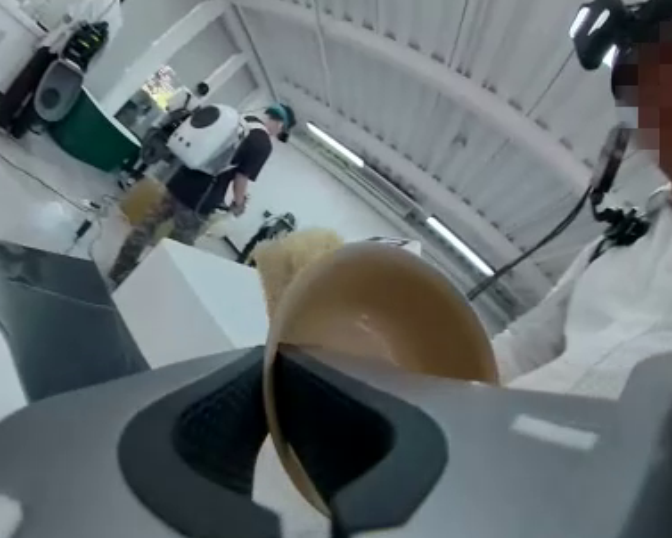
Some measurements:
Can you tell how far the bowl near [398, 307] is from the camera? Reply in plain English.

By my estimate, the bowl near [398, 307] is 0.5 feet from the camera.

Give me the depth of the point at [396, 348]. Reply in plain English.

The camera sees the point at [396, 348] at a depth of 0.5 feet.

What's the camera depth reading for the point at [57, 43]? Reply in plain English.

The point at [57, 43] lies at roughly 3.0 feet from the camera.

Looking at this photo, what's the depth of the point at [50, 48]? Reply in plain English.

Relative to the camera, the point at [50, 48] sits at a depth of 3.0 feet.

